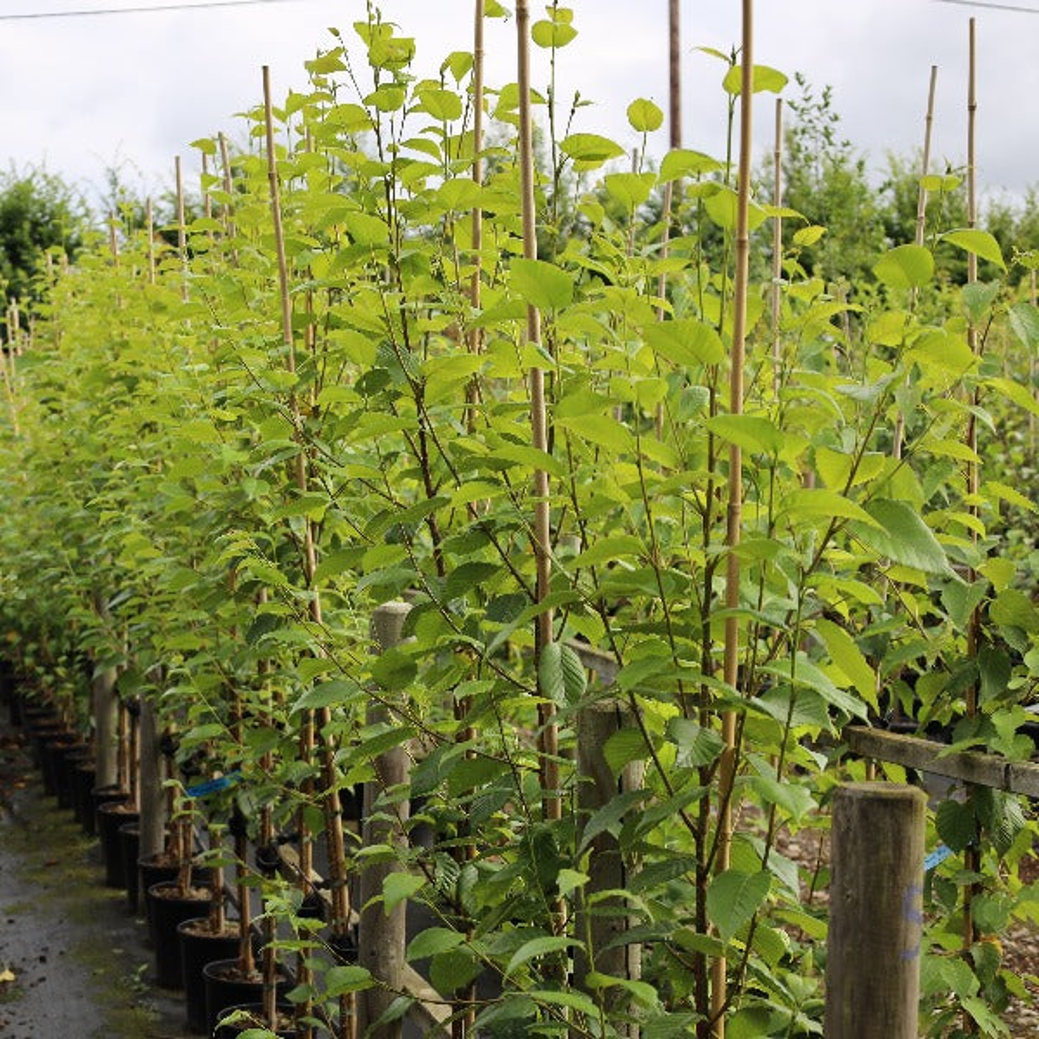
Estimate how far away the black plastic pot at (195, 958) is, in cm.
480.1
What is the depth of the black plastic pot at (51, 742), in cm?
870.3
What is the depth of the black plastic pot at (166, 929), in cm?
521.9
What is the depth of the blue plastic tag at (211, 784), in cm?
389.9
